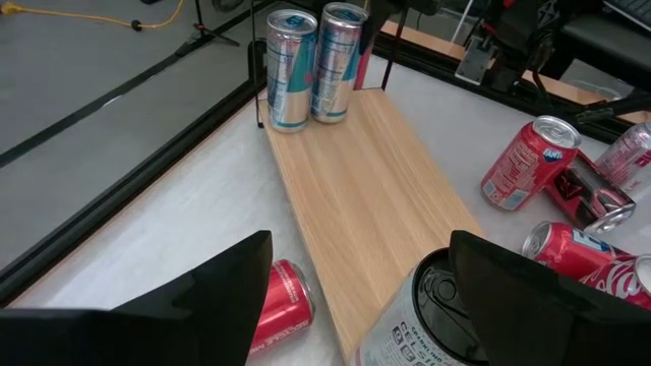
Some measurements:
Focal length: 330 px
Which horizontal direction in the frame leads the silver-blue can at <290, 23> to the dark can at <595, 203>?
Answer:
Right
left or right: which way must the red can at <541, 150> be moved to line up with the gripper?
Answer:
Left
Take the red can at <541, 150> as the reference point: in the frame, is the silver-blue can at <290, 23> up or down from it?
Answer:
Up
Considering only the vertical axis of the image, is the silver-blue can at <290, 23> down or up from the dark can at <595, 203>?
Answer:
Up
